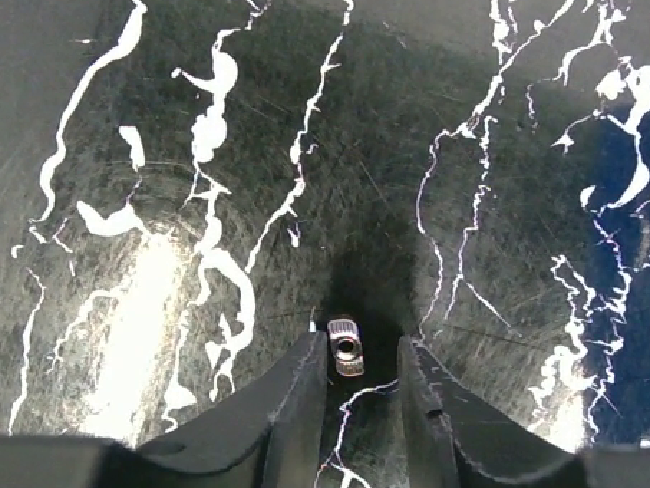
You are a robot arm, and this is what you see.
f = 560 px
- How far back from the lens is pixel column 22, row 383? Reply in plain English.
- Close to 15.1 centimeters.
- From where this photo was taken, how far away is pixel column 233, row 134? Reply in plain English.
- Approximately 15.0 centimeters.
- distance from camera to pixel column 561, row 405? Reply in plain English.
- That's 15.1 centimeters.
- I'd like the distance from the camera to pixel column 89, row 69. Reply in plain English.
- Around 15.0 centimeters.
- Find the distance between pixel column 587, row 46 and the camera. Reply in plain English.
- 15.0 centimeters or so.
